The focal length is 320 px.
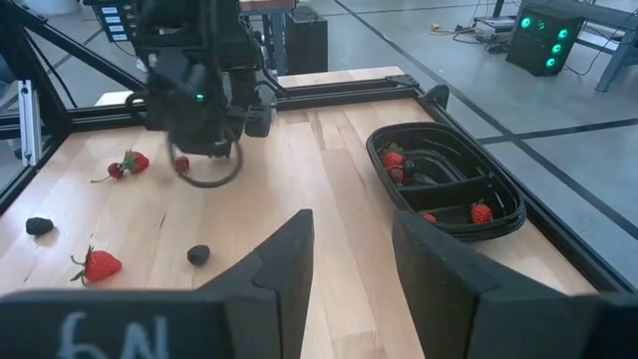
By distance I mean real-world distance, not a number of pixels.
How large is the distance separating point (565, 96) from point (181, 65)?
3.123 m

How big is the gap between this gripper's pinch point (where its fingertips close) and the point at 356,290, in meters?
0.259

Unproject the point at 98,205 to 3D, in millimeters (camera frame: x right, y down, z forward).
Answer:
(-320, 37, 464)

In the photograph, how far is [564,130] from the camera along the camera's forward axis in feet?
7.070

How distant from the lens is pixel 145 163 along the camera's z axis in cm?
53.0

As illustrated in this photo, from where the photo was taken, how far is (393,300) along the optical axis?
33.6cm

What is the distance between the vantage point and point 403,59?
10.884ft

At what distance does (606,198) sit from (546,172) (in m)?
0.289

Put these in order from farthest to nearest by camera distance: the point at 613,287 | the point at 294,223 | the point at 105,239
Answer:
1. the point at 105,239
2. the point at 613,287
3. the point at 294,223

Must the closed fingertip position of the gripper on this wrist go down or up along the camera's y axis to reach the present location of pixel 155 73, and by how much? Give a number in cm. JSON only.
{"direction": "up", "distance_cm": 12.6}

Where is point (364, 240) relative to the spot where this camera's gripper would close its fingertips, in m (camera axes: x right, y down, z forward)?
(0.045, 0.056, 0.293)

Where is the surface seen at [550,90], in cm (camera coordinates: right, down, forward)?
(191.4, -74.6, 266.0)

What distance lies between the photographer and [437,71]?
119.80 inches

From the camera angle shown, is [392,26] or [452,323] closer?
[452,323]

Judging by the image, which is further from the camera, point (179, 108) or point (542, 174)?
point (542, 174)

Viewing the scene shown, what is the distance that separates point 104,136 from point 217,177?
0.294m

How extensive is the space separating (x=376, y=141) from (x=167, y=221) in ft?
1.050

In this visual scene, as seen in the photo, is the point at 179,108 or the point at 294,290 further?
the point at 179,108

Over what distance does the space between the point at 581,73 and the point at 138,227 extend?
3.734 metres

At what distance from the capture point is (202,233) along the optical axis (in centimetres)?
41.8

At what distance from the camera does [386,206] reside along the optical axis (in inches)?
17.74

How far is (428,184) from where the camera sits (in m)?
0.421

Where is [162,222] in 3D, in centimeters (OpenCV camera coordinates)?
(-21.2, 5.7, 43.6)

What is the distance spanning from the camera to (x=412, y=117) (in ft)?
2.124

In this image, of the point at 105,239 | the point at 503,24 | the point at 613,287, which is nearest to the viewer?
the point at 613,287

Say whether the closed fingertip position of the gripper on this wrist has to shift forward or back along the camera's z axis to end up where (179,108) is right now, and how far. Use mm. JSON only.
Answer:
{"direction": "forward", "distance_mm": 232}

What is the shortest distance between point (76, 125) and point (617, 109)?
322.1cm
